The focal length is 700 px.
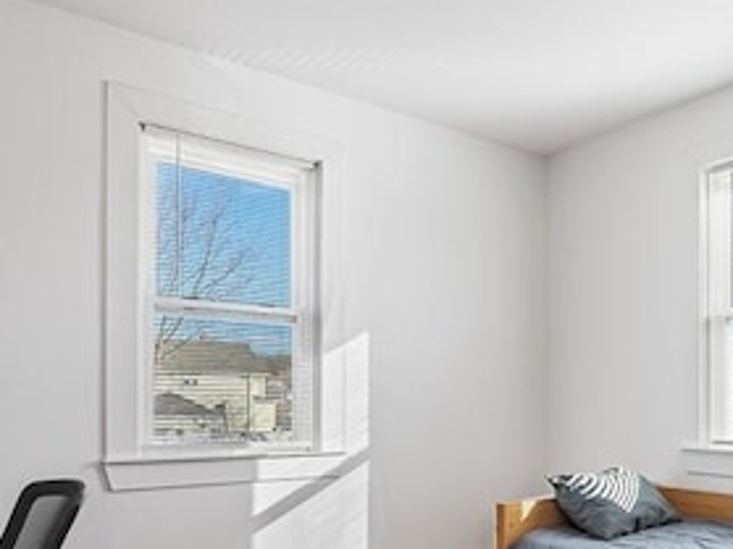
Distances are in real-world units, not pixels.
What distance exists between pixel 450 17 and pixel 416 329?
1623 millimetres

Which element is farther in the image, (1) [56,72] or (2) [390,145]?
(2) [390,145]

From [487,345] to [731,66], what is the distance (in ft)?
6.46

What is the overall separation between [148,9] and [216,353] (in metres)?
1.43

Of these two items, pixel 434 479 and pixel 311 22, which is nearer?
pixel 311 22

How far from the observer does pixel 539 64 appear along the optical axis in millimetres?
3320

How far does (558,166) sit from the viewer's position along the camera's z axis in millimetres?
4426

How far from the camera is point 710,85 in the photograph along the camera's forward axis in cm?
333

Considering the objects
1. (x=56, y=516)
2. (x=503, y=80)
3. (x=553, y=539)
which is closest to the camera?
(x=56, y=516)

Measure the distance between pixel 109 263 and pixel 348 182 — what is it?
121 centimetres

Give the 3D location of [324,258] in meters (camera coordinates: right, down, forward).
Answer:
(-0.17, -0.06, 3.69)

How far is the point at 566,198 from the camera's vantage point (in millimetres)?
4320

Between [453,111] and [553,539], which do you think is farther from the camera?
[453,111]

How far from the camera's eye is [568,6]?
9.31ft

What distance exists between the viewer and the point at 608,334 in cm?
388

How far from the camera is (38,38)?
3.23 m

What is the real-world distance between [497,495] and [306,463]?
1.26 metres

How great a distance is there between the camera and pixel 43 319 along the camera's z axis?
3.07 m

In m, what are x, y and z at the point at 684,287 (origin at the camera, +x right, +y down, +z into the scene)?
(1.67, 0.06, 3.43)

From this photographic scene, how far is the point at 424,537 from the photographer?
3.75 meters

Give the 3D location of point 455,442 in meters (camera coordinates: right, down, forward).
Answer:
(0.53, 0.98, 3.95)

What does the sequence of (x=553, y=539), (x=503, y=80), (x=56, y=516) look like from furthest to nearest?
(x=503, y=80)
(x=553, y=539)
(x=56, y=516)

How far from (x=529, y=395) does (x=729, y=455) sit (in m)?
1.41
